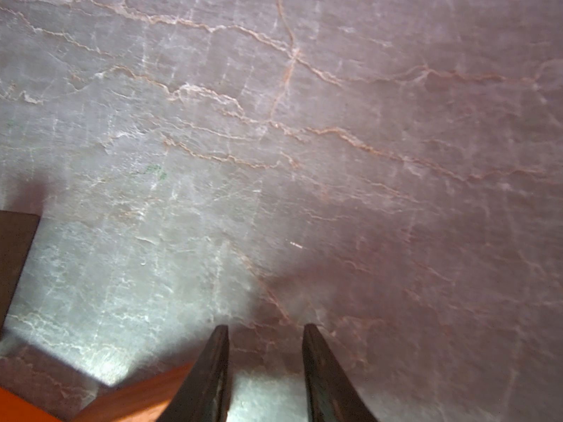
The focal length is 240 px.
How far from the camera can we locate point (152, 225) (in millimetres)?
118

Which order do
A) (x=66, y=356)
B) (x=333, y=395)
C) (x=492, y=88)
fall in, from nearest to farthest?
1. (x=333, y=395)
2. (x=66, y=356)
3. (x=492, y=88)

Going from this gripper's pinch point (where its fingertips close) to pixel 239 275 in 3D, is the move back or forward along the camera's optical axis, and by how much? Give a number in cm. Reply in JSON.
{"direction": "forward", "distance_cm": 2.0}

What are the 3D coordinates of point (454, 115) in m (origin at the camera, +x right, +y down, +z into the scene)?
(0.088, -0.046, 0.128)

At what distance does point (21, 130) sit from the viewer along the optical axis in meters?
0.123

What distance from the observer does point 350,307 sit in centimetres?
11.5

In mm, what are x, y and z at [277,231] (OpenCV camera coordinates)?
(-3, 9, 119)

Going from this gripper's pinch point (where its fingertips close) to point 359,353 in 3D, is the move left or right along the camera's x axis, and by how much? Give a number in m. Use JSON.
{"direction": "right", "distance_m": 0.043}

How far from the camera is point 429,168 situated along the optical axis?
4.89 inches

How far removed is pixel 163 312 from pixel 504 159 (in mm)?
182

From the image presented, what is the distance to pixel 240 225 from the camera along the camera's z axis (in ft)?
0.391

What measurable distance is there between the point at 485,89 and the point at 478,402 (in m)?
0.139

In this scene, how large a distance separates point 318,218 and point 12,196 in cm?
16.7

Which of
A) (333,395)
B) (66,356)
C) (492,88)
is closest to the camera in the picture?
(333,395)

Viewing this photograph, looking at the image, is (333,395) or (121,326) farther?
(121,326)

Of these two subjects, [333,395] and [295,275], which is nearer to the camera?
[333,395]

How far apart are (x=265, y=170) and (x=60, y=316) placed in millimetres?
125

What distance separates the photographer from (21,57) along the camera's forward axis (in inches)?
5.08

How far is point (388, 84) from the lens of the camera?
0.425ft

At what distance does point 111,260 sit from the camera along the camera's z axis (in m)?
0.116

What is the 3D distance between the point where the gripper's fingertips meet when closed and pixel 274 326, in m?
0.018

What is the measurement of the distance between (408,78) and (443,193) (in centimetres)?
5.9

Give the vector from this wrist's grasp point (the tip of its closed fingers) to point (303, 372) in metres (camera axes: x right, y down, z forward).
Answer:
(0.017, 0.020, 0.016)

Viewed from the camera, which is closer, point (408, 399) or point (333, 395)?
point (333, 395)

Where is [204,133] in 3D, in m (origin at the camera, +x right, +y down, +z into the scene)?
(-0.042, -0.039, 0.125)

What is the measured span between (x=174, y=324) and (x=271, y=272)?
5.3 centimetres

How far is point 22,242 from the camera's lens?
0.110 meters
